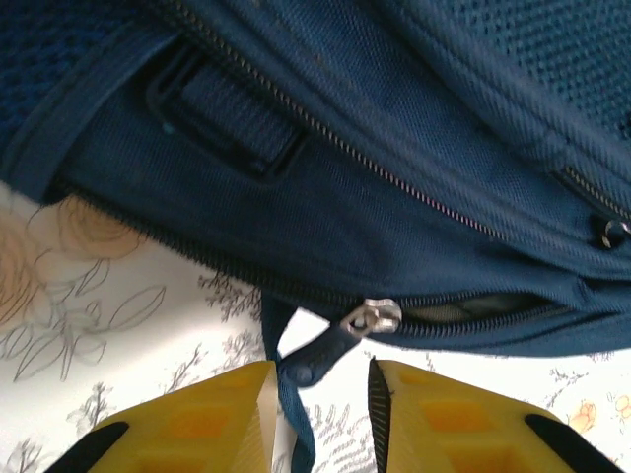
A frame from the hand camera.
- Say how far the dark pull strap near (296, 414) is from pixel (343, 341).
- 4.7 cm
- I need the actual distance from pixel (28, 203) to pixel (398, 139), not the on-screen one.
- 10.8 cm
- closer one? the dark pull strap near (296, 414) / pixel (139, 112)
- Pixel (139, 112)
- How much distance separates the camera from pixel (343, 341)?
- 10.8 cm
- Tell me how far into the scene pixel (410, 98) sits, measured from the camera.
- 7.9 cm
- camera to pixel (528, 229) distance pls
- 9.2 cm
- Tell me the distance from the camera to pixel (398, 139).
- 8.0 cm
